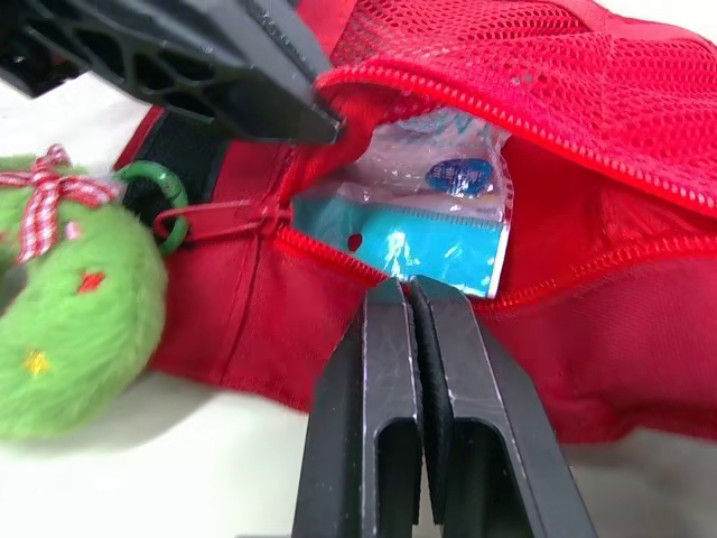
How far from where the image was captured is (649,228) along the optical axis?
0.310 ft

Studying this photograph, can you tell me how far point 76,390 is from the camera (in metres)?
0.094

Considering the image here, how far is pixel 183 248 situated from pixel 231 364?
0.041m

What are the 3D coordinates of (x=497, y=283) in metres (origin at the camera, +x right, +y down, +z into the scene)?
(0.035, 0.003, 0.109)

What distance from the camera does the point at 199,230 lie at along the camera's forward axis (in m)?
0.128

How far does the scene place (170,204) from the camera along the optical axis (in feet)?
0.432

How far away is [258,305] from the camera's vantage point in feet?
0.390

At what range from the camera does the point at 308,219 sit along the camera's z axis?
0.408 ft

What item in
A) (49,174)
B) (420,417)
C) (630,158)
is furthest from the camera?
(49,174)

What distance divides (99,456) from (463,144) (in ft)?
0.422

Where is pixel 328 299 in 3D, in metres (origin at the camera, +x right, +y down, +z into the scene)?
(-0.008, 0.008, 0.112)

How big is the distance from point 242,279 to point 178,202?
3.3 cm

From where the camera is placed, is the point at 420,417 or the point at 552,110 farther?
the point at 552,110

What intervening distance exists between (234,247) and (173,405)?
0.045m

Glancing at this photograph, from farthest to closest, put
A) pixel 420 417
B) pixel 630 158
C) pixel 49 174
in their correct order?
pixel 49 174, pixel 630 158, pixel 420 417

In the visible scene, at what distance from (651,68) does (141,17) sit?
128mm

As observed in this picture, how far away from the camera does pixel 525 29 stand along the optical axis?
13.1cm

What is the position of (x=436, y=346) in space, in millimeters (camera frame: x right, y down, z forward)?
(12, 12, 70)

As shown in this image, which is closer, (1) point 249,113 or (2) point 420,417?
(2) point 420,417

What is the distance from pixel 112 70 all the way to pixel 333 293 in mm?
72

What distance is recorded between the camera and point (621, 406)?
0.092m

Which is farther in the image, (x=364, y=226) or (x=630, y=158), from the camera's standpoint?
(x=364, y=226)

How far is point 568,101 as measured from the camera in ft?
0.342
